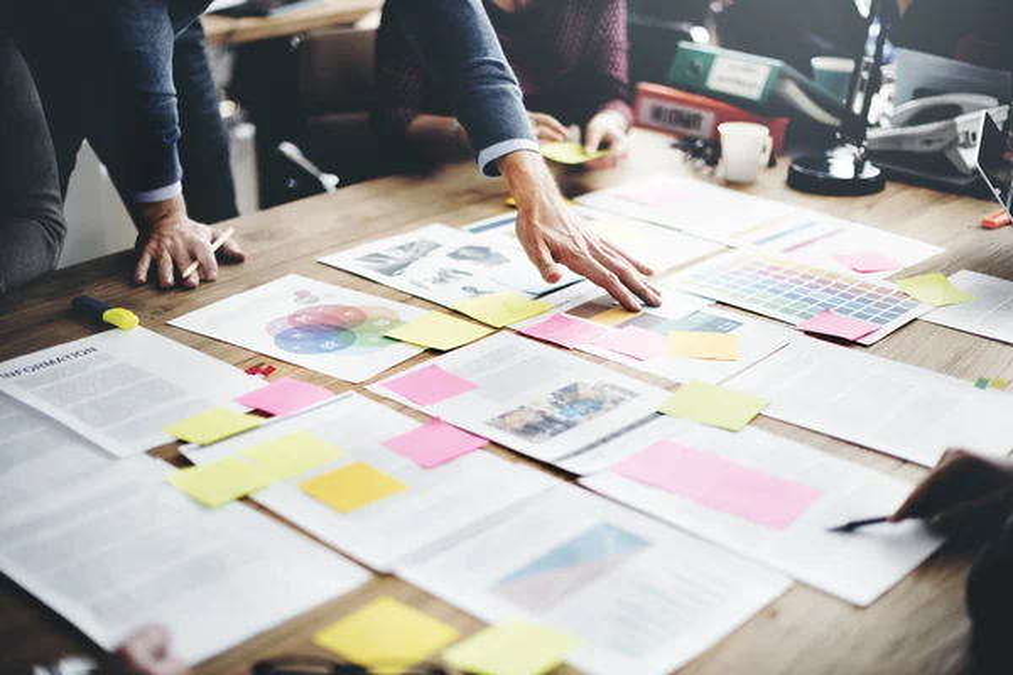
is the camera less than 4 feet away from the white cup
nope

is the camera less than 3 feet away from the white paper document at 395,512
nope

is the camera less than 7.9 feet away from the pink sticky note at 721,485
yep

is the camera less than 2 feet away from the yellow sticky note at 387,635
nope

